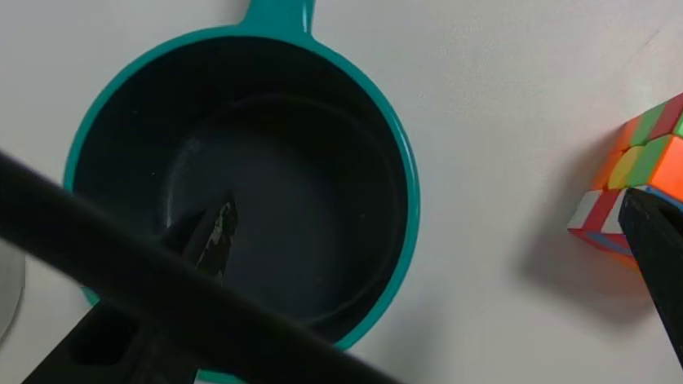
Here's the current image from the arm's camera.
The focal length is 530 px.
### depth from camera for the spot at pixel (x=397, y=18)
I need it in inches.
9.1 in

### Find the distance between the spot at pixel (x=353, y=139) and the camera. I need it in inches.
9.0 in

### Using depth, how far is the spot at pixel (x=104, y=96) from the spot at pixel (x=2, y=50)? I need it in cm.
11.7 cm

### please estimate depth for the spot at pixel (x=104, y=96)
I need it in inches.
7.0 in

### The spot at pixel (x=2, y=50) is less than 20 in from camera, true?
Yes

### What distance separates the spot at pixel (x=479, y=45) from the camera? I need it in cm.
22.5 cm

